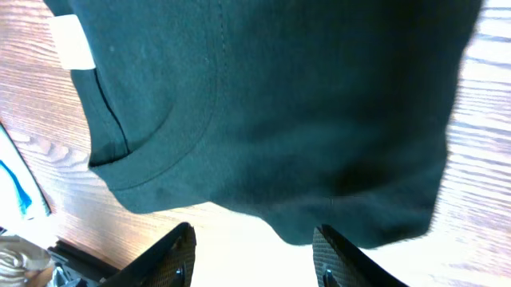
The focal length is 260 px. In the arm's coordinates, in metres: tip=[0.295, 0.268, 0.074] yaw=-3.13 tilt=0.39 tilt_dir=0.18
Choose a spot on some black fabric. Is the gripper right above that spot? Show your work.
Black fabric: at (267, 103)
Going straight down, the gripper lands at: (303, 142)
Offset right in the image ~ -0.024 m
Offset up in the image ~ 0.022 m
Image right, in the arm's axes = (cos(yaw), sin(yaw)) = (cos(-3.13), sin(-3.13)) = (-1.000, -0.012)
Image up, in the arm's axes = (-sin(yaw), cos(yaw)) = (0.012, -1.000)
Move = offset right * image right + offset up * image up = -0.024 * (-1.000, -0.012) + 0.022 * (0.012, -1.000) = (0.024, -0.022) m
Goal = tip + move = (0.295, 0.268) + (0.024, -0.022) = (0.319, 0.246) m
Distance to move = sqrt(0.024**2 + (-0.022)**2) = 0.033 m
Lined up (within 0.02 m)? 0.033 >= 0.02, so no
